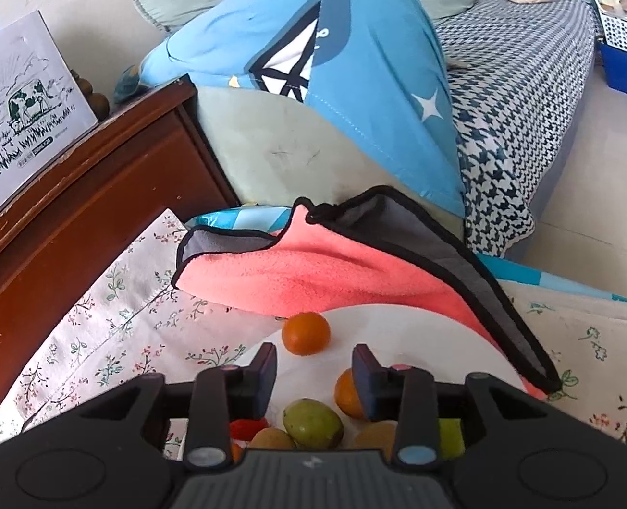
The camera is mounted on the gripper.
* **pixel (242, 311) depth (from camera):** 29.8 cm
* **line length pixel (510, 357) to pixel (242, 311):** 21.3 cm
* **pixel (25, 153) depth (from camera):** 31.1 cm
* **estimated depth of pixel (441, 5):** 82.3 cm
